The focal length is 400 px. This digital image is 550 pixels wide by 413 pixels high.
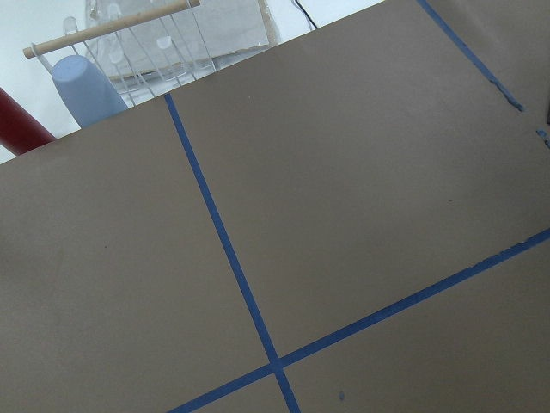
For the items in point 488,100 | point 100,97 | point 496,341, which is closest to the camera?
point 496,341

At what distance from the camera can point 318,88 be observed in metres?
0.552

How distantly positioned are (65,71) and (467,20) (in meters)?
0.564

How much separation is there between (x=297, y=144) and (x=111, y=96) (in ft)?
0.927

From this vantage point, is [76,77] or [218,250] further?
[76,77]

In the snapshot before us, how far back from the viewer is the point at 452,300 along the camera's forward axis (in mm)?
422

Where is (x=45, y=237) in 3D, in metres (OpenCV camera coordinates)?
(-0.293, 0.036, 0.509)

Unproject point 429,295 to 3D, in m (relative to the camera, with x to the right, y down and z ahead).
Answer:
(0.165, 0.093, 0.428)

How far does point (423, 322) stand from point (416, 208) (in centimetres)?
12.9

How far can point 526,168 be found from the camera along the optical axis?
471 mm

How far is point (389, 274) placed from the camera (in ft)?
1.446

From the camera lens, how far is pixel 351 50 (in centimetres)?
57.2

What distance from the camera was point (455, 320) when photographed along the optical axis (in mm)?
414

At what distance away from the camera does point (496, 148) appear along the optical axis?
1.594 ft

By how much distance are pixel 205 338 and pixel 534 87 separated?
1.684ft

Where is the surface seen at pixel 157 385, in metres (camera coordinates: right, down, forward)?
(-0.125, 0.187, 0.423)

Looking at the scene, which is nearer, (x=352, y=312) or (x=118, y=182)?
(x=352, y=312)

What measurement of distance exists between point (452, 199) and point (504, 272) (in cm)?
9.6

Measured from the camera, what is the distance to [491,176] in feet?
1.549

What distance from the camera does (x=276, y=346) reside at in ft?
1.393

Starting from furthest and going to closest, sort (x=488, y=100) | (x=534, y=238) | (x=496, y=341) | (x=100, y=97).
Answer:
(x=100, y=97) → (x=488, y=100) → (x=534, y=238) → (x=496, y=341)

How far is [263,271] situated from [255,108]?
0.751ft

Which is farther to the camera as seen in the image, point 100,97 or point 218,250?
point 100,97
